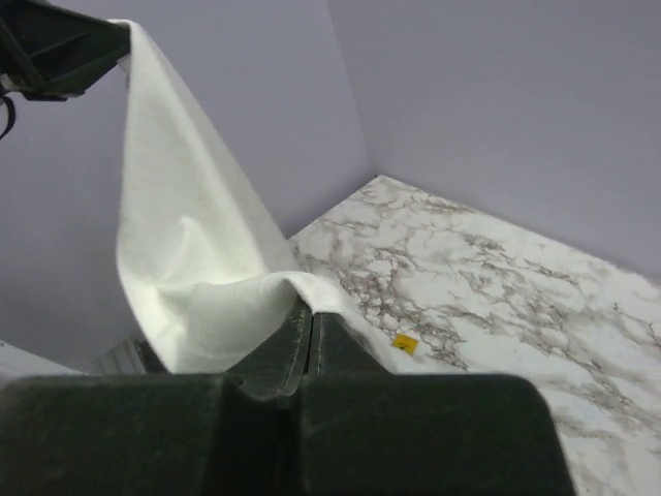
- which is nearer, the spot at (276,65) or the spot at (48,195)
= spot at (48,195)
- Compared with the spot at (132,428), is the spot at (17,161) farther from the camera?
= Yes.
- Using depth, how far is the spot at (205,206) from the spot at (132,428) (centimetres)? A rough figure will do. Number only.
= 19
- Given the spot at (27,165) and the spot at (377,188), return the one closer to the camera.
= spot at (27,165)
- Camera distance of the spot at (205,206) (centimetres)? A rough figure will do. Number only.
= 21
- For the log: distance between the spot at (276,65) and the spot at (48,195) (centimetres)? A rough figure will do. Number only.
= 51
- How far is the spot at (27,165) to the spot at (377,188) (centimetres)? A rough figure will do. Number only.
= 75
